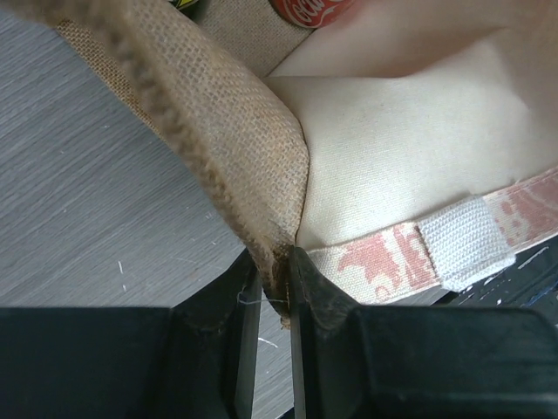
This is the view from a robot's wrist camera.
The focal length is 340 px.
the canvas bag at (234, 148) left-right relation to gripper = Left
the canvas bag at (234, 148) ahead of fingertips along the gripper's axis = 2 cm
